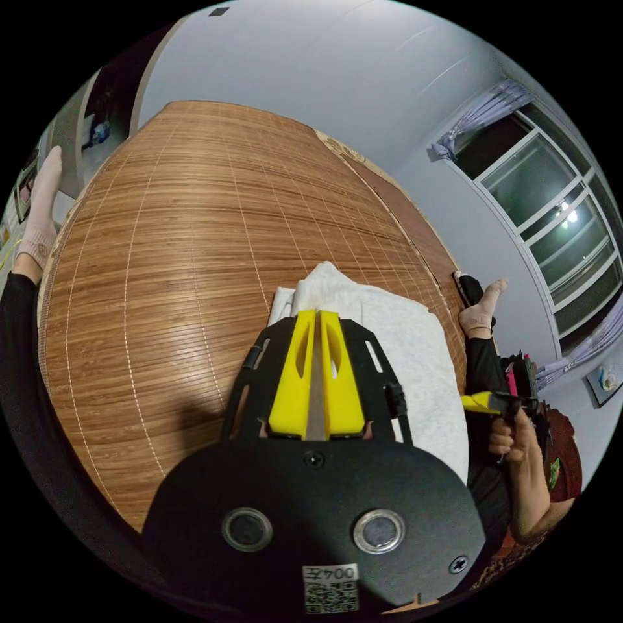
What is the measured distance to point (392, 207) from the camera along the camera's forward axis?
629mm

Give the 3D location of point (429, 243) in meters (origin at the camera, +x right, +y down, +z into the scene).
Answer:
(0.535, -0.353, 0.717)

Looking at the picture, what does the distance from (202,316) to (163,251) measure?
0.085 metres

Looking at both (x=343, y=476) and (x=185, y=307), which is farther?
(x=185, y=307)

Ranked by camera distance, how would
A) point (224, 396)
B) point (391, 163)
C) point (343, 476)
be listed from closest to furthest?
point (343, 476)
point (224, 396)
point (391, 163)

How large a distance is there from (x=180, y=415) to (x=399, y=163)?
9.129 feet

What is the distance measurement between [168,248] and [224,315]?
0.321ft

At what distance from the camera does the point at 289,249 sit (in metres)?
0.229

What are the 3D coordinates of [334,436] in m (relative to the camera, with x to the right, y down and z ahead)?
(0.007, 0.044, 0.060)

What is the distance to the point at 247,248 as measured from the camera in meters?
0.196

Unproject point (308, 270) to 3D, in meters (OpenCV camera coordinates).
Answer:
(-0.009, -0.062, 0.233)

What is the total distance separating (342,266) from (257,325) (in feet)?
0.545

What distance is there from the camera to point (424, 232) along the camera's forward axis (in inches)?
30.02

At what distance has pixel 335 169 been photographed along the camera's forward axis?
0.502 meters

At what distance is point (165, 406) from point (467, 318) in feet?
2.589

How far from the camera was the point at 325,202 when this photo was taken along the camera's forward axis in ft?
1.109

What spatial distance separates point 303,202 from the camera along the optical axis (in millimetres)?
296

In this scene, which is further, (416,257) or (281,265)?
(416,257)

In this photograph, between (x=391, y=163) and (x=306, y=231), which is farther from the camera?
(x=391, y=163)

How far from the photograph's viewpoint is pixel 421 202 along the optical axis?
1659 millimetres

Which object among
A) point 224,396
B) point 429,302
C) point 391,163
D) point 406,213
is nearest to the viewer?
point 224,396

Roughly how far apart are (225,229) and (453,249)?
2157mm

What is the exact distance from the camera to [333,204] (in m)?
0.355
